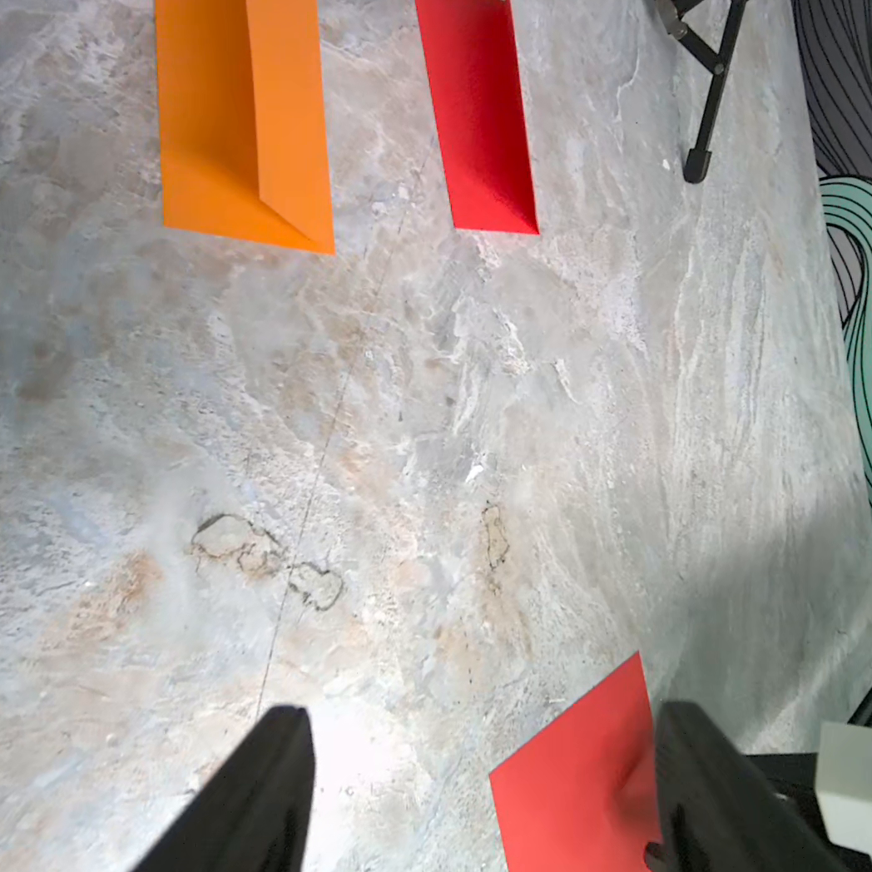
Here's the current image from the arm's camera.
Question: In the approach direction, what's the distance between the fingertips and the orange paper at <246, 184>?
Answer: 15.8 centimetres

Question: Lateral offset, tool tip to the red paper at <468, 21>?
Answer: left by 0.7 centimetres

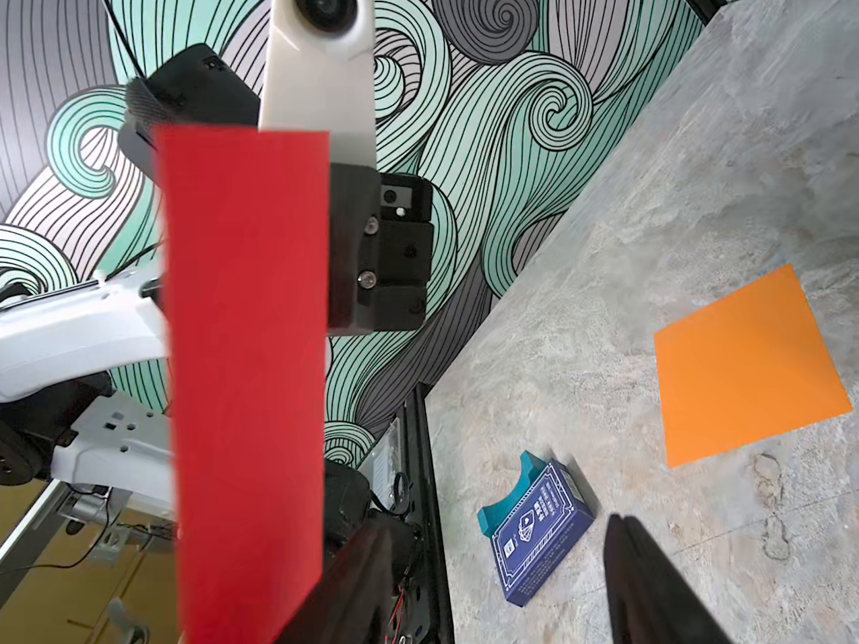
Question: In the approach direction, what's the distance between the fingertips and the orange paper at <748, 376>?
Answer: 18.7 centimetres

Question: Lateral offset, tool tip to the orange paper at <748, 376>?
Answer: right by 17.1 centimetres

